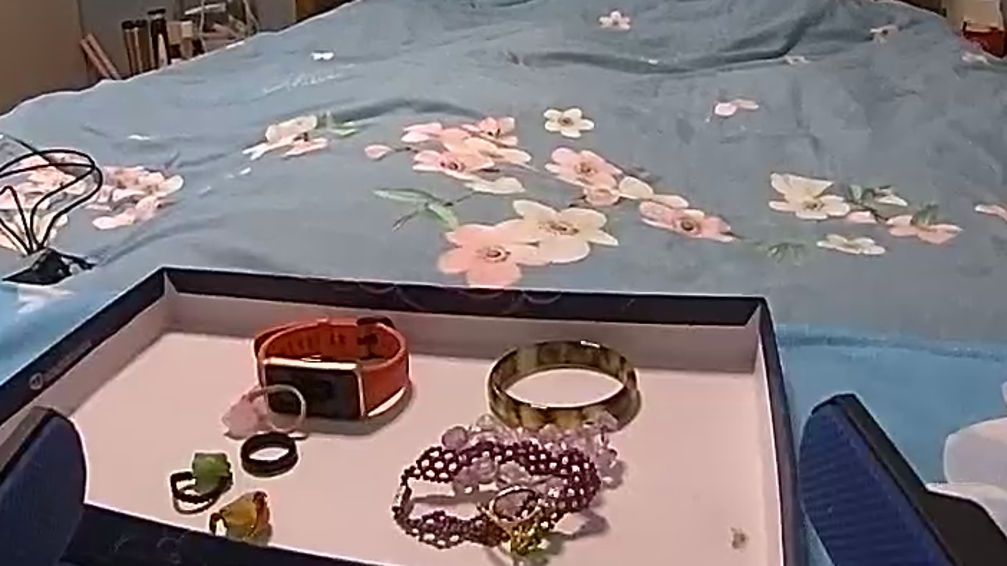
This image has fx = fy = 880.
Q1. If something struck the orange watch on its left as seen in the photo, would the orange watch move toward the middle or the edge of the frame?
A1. The middle

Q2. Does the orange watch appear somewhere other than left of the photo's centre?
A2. No

